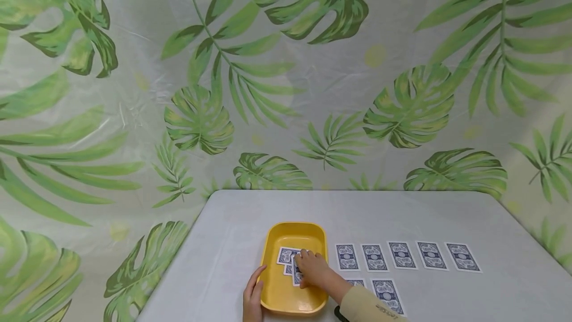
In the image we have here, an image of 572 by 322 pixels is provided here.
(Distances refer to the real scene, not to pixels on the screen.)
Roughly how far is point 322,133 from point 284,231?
1.128ft

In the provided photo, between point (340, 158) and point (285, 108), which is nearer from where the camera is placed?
point (285, 108)

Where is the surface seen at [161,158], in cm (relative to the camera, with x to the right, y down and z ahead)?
(-32.5, -1.3, 58.3)

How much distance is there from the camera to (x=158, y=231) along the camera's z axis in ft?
1.76

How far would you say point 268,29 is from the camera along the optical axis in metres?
0.51

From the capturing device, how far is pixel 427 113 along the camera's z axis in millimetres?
584

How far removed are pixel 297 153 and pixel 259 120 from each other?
17.4 centimetres

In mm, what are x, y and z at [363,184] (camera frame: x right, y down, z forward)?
(296, 91, 787)

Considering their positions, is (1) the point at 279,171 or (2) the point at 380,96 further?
(1) the point at 279,171

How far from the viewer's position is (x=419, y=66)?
0.53m

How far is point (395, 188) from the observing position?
77.2 cm

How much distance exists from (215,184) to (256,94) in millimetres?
456

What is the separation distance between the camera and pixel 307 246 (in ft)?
2.05

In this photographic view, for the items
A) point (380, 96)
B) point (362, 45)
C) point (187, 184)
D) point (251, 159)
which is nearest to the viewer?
point (362, 45)

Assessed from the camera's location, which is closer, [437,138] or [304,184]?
[437,138]

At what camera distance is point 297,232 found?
62.6 cm

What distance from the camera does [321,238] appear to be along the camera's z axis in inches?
24.34

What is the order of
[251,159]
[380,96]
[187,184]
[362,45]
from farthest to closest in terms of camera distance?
[251,159]
[187,184]
[380,96]
[362,45]

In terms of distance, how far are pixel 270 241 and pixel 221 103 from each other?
478 mm

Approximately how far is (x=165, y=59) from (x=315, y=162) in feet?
1.76

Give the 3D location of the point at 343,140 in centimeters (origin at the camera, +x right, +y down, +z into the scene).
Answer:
(19.1, -7.5, 66.9)

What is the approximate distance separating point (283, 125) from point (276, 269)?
17.71 inches

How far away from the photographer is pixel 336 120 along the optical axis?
62.3cm
